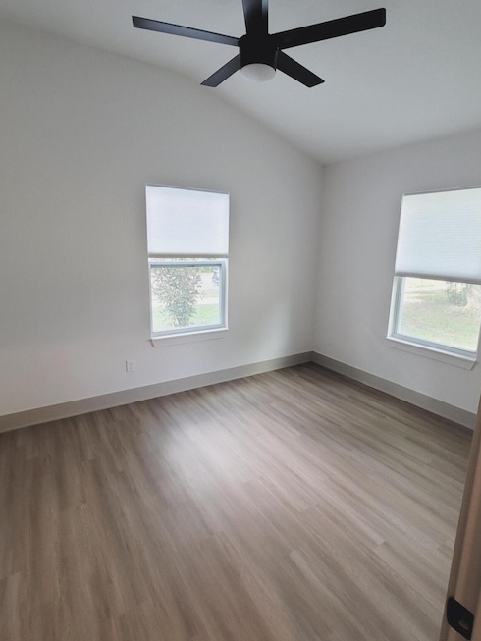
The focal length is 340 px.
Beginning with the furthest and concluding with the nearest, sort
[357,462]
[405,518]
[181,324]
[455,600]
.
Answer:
[181,324] > [357,462] > [405,518] > [455,600]

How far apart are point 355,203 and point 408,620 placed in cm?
364

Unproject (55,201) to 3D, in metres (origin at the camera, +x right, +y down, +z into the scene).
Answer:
(-1.54, -1.00, 2.83)

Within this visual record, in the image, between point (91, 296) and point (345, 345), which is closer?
point (91, 296)

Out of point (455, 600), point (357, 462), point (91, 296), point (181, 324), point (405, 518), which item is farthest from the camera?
point (181, 324)

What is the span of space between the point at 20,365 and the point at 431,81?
12.8 feet

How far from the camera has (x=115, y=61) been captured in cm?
285

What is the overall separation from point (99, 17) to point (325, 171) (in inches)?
110

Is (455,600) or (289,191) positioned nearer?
(455,600)

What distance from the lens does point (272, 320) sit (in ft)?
14.0

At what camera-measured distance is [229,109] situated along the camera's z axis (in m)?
3.44

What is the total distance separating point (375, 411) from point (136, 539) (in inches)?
95.0

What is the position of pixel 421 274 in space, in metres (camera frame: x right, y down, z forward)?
(1.80, -0.46, 3.25)

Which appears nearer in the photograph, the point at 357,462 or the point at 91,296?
the point at 357,462

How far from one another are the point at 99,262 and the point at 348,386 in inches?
118

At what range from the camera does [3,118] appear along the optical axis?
255 cm

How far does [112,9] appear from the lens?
89.4 inches

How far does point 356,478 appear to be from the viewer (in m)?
2.36

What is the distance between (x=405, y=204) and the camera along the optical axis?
3.32 metres

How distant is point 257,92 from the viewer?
308cm

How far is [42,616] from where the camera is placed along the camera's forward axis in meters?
1.51

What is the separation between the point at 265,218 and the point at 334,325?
1628 mm

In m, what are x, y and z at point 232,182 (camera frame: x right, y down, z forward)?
(-0.08, -1.50, 3.60)
